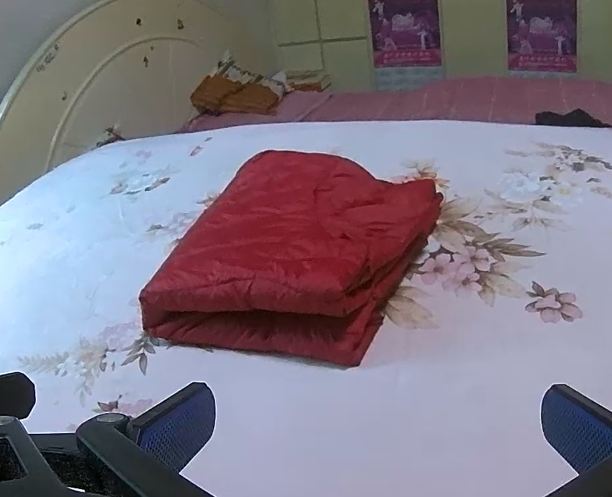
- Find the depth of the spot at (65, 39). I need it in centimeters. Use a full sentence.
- The spot at (65, 39) appears at a camera distance of 132.6cm.
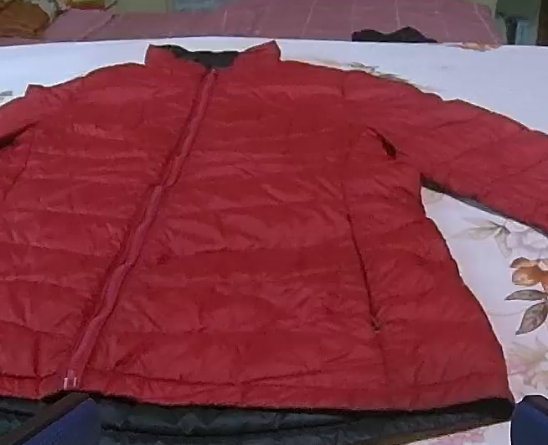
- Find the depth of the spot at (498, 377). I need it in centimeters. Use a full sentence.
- The spot at (498, 377) appears at a camera distance of 33.8cm.
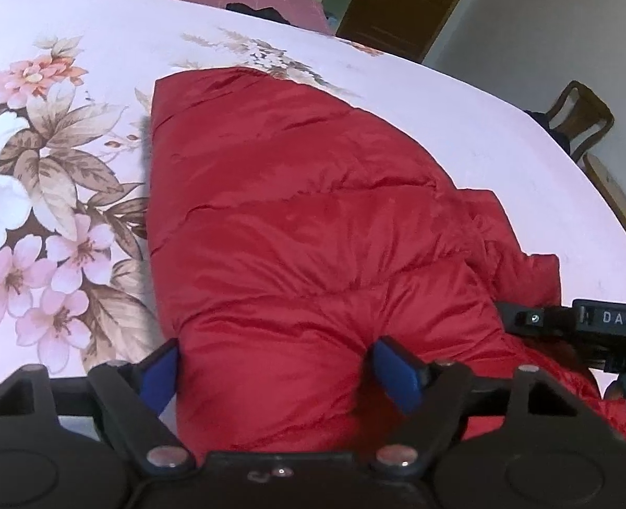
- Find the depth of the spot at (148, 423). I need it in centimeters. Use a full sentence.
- The spot at (148, 423) appears at a camera distance of 6.6cm.
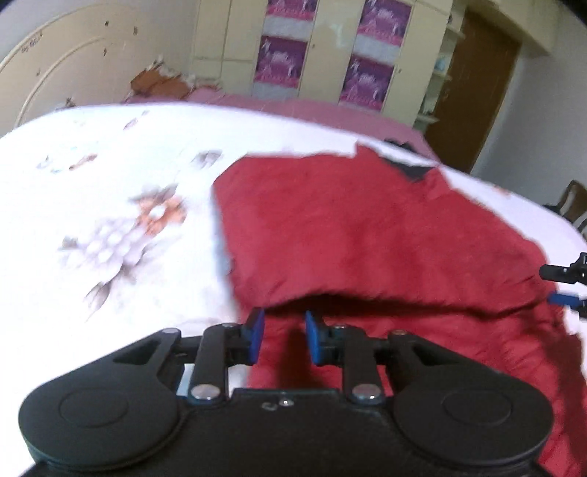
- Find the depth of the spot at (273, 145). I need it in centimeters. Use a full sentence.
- The spot at (273, 145) appears at a camera distance of 38.8cm.
